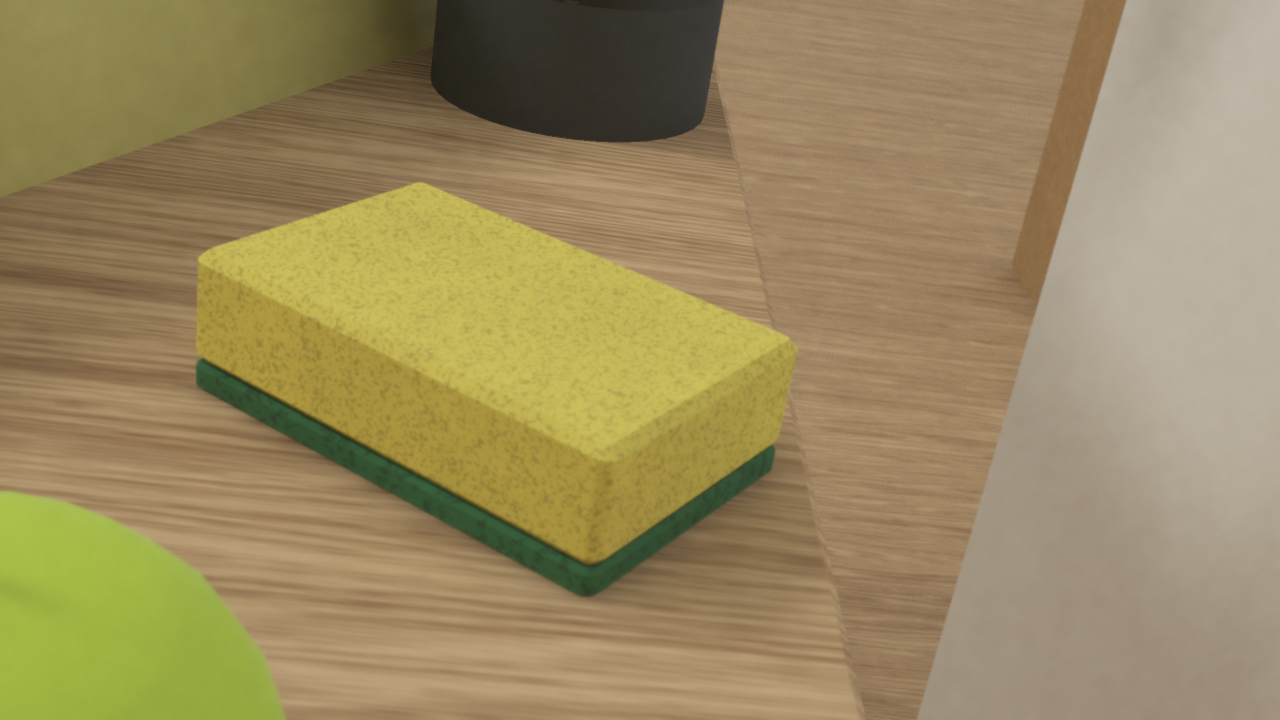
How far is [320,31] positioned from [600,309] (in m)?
0.210

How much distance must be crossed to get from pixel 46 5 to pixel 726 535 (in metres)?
0.205

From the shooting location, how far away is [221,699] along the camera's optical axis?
0.487 ft

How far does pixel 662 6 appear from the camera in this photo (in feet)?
1.474

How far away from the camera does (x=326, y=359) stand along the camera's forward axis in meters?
0.277

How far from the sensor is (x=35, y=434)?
11.02 inches

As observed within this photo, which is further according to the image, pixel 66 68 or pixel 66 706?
pixel 66 68

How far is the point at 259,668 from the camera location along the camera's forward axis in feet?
0.527

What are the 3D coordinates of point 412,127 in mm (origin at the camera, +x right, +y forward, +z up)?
(-66, 450, 67)

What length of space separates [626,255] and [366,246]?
0.102 m

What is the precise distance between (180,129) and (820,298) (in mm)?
1841

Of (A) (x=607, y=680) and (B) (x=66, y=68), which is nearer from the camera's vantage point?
(A) (x=607, y=680)

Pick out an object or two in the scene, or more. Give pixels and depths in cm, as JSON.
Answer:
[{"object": "sponge", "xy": [495, 377], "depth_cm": 26.3}]

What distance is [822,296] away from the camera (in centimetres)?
222.6

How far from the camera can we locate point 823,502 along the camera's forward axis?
5.660 feet

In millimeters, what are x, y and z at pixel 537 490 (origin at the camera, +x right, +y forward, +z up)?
(-17, 257, -22)

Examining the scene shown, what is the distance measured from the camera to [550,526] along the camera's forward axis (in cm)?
25.8

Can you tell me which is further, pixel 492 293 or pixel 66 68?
pixel 66 68
